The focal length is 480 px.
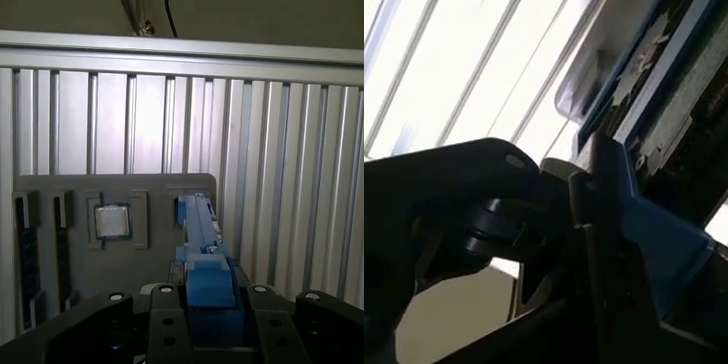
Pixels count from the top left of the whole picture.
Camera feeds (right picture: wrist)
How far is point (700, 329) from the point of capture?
0.333ft

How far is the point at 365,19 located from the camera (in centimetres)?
30.1

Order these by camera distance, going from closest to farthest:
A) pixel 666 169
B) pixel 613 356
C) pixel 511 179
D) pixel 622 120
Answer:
pixel 613 356 → pixel 511 179 → pixel 666 169 → pixel 622 120

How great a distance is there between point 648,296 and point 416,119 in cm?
27.0

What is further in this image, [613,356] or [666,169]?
[666,169]

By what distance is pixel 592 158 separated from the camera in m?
0.133

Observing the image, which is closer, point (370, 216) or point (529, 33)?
point (370, 216)

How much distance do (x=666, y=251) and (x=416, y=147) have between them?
0.250 metres

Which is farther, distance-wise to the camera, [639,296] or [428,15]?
[428,15]

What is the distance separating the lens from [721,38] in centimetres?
13.4

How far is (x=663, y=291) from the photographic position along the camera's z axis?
0.118 meters

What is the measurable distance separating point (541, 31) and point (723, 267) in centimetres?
21.4

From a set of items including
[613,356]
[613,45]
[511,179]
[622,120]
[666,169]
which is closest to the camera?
[613,356]

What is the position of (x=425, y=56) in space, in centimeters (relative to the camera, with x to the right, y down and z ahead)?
(-7.2, -7.6, 30.7)

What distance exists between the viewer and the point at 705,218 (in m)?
0.128

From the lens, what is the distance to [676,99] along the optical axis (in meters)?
0.145

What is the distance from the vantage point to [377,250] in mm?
77

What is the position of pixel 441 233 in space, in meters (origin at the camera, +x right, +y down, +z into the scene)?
(-0.021, 0.011, 0.101)

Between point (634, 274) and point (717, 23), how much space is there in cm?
9.0

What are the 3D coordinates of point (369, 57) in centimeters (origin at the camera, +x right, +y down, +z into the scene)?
(-10.6, -7.5, 31.2)

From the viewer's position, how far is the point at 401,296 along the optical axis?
72 mm

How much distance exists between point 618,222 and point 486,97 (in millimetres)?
224

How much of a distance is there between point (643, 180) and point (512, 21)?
184 millimetres
